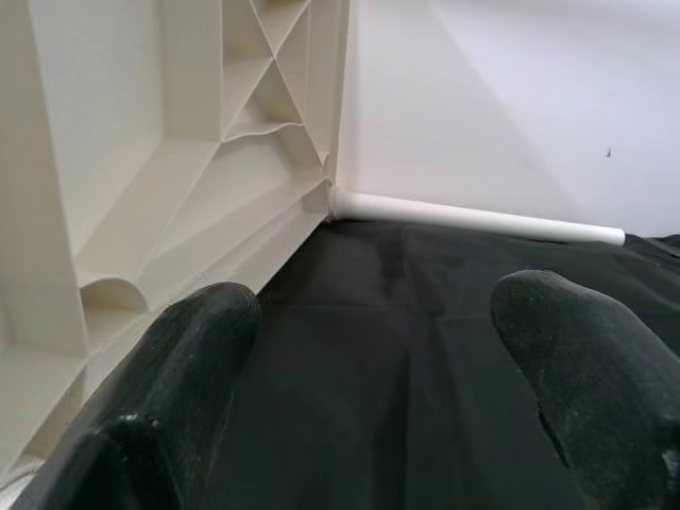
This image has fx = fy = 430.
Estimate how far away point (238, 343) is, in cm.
8.8
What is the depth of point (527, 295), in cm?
8.8
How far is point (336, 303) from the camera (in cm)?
32.4
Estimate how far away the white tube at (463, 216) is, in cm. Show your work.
Real size ≈ 36.4 cm
Endpoints: (333, 203), (623, 234)
Size in the image = √((623 − 333)² + (234 − 203)²) = 292 px
Distance from the camera = focal length × real size ÷ size in the image = 430 × 36.4 ÷ 292 = 53.6 cm
